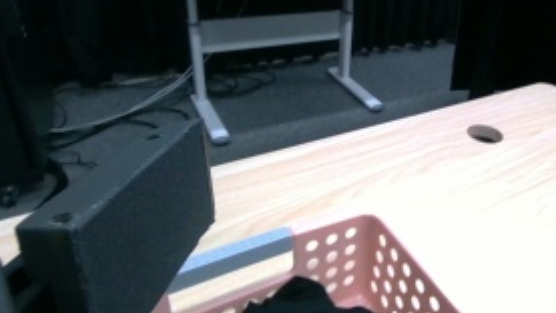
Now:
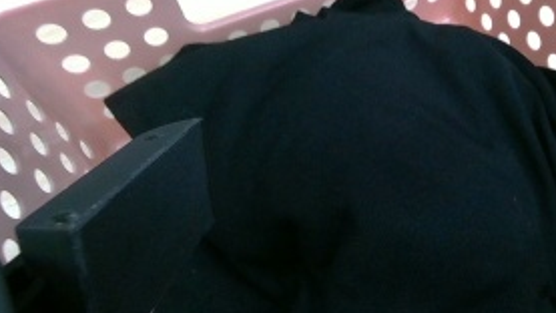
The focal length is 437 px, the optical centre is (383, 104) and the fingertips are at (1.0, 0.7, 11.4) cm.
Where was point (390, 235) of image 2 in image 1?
out of view
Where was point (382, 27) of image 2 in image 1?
out of view
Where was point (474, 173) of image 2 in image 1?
out of view
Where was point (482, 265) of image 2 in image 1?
out of view
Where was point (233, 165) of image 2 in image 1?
out of view
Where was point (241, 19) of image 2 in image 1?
[209, 309]
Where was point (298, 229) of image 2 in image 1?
out of view
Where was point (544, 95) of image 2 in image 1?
out of view
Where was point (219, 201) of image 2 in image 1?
out of view
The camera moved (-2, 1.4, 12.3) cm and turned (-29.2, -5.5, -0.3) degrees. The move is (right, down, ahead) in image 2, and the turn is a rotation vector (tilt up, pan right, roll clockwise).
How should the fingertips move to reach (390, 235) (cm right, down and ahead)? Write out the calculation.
Same point in image 1: out of view, so can't triangulate
Depth by eye ≈ 13.2 cm
Right of the camera = (x - centre x) × depth / focal length = (390 - 383) × 13.2 / 437 = 0.2 cm
Down from the camera = (y - centre y) × depth / focal length = (235 - 104) × 13.2 / 437 = 4.0 cm
Offset = (right, down, depth) - fingertips = (0.2, 4.0, 13.2) - (1.0, 0.7, 11.4) = (-0.8, 3.3, 1.8) cm
If I closed now, would that point be between the fingertips? no
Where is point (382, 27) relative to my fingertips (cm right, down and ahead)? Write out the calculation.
Same point in image 1: out of view, so can't triangulate
Depth by eye ≈ 18.6 cm
Right of the camera = (x - centre x) × depth / focal length = (382 - 383) × 18.6 / 437 = 0.0 cm
Down from the camera = (y - centre y) × depth / focal length = (27 - 104) × 18.6 / 437 = -3.3 cm
Offset = (right, down, depth) - fingertips = (0.0, -3.3, 18.6) - (1.0, 0.7, 11.4) = (-1.0, -4.0, 7.2) cm
If I closed now, would that point be between the fingertips? no
